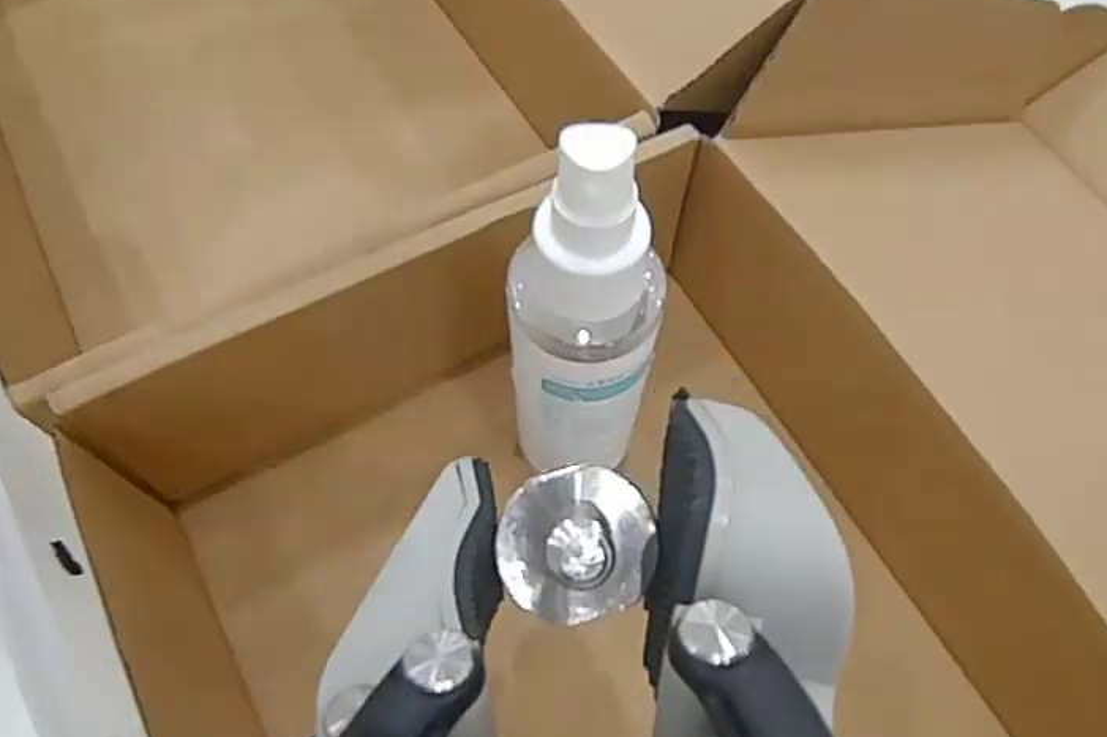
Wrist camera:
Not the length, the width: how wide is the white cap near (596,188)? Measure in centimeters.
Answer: Around 2.1 cm.
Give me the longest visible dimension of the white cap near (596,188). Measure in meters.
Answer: Around 0.033 m.
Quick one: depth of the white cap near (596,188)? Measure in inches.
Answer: Around 5.8 in.
